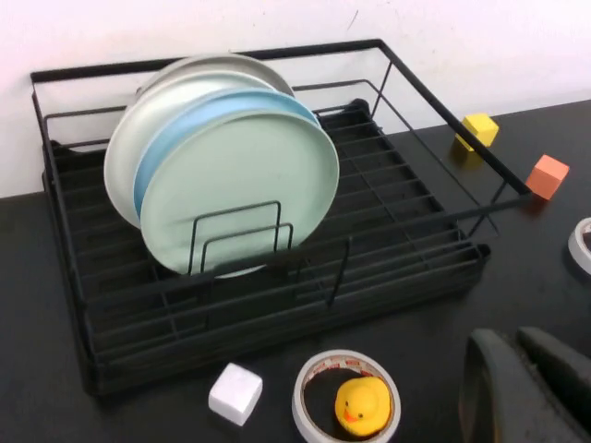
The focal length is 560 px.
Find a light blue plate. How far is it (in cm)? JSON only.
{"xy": [214, 106], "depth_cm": 46.3}
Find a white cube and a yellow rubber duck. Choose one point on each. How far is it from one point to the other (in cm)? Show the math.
White cube: at (236, 389), depth ~ 47.1 cm
Yellow rubber duck: at (364, 401), depth ~ 46.7 cm
Difference across the image ~ 10.7 cm
Depth difference = 47.1 - 46.7 = 0.4 cm
Total distance = sqrt(difference across the image**2 + depth difference**2) = sqrt(10.7**2 + 0.4**2) = 10.7 cm
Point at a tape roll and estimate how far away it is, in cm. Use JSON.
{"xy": [343, 359], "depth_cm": 52.1}
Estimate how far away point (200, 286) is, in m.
0.559
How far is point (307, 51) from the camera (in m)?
0.680
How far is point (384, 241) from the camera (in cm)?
64.5
